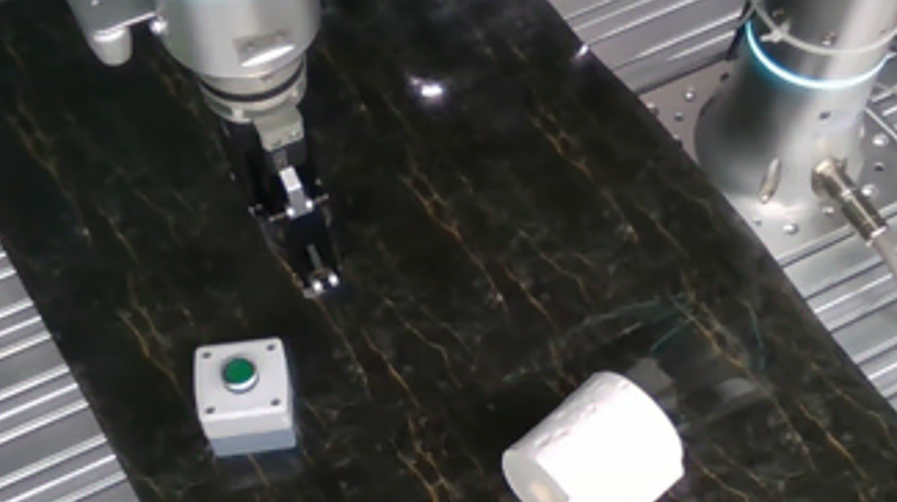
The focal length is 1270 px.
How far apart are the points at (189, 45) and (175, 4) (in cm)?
3.0
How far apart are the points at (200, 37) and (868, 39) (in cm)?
57.7
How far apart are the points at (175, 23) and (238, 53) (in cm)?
3.8
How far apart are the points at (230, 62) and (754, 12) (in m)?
0.530
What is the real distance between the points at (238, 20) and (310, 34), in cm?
6.0
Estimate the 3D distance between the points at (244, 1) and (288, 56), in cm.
5.5
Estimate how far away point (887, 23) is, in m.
1.029
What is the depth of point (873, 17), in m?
1.013
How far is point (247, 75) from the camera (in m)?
0.741
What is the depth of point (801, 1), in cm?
101.4
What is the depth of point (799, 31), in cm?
103.8
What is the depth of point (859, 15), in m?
1.007
